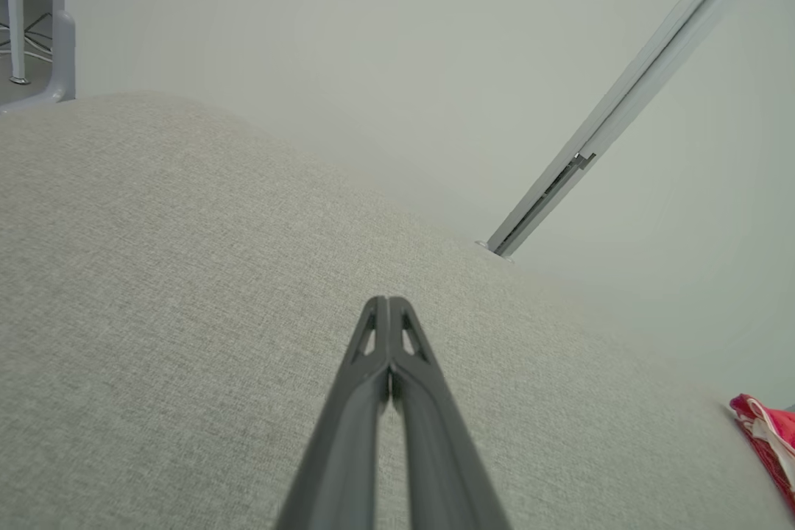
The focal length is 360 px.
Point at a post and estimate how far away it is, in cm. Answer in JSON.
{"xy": [588, 139], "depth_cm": 68.1}
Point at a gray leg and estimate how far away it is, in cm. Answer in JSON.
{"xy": [62, 51], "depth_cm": 69.1}
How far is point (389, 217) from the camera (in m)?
0.38
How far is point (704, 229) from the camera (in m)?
0.73
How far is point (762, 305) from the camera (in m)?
0.81
